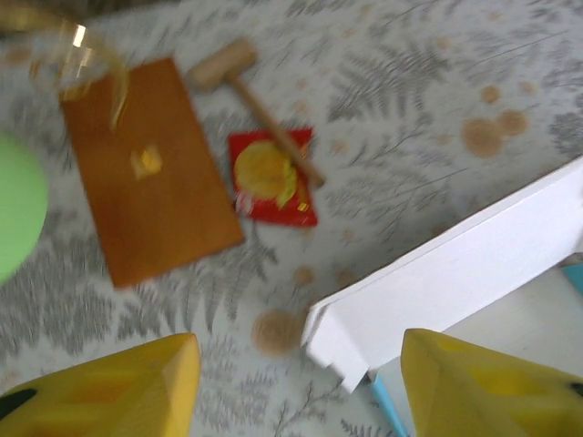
I'm curious how wide the wooden board is.

I'd estimate 11.8 cm.

Distance, the wooden mallet at (x=223, y=65) to the red packet at (x=272, y=177)?

roughly 13.1 cm

What distance separates the red packet from the camera?

About 32.9 cm.

